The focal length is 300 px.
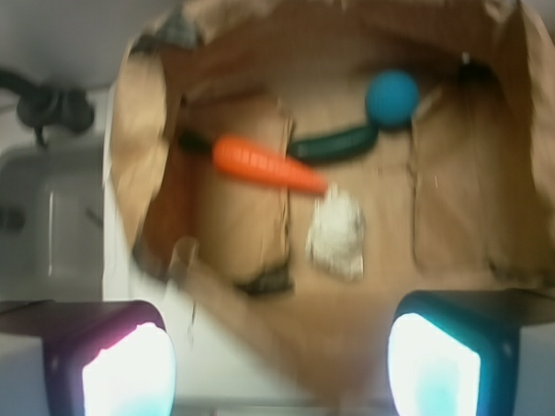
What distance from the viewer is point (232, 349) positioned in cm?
24.6

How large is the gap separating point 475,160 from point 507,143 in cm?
2.5

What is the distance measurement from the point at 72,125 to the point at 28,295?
0.21m

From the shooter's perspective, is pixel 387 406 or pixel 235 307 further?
pixel 387 406

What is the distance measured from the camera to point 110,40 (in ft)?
0.84

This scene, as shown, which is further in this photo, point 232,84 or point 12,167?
point 12,167

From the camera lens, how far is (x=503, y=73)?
17.8cm

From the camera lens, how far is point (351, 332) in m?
0.24

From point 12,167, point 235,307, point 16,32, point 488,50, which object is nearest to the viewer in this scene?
point 235,307

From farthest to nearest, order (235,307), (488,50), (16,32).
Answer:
1. (16,32)
2. (488,50)
3. (235,307)

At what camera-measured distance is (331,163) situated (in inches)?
10.08

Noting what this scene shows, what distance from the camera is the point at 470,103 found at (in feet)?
0.78

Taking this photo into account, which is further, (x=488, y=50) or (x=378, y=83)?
(x=378, y=83)

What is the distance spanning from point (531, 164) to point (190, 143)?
0.23m

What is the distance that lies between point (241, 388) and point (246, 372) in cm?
1.5

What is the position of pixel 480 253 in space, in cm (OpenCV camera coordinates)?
(15.8, 3.6, 23.2)

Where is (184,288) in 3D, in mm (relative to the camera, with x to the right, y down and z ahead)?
(-44, 39, 142)

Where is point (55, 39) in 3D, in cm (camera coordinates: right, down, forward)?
(-19.4, -14.9, 24.2)

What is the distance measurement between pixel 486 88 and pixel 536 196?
0.399ft

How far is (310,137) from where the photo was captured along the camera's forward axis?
0.24 meters

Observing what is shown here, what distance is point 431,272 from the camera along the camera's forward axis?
0.771 feet

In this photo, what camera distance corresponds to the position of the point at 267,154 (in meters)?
0.24

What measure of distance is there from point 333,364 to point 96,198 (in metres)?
0.30
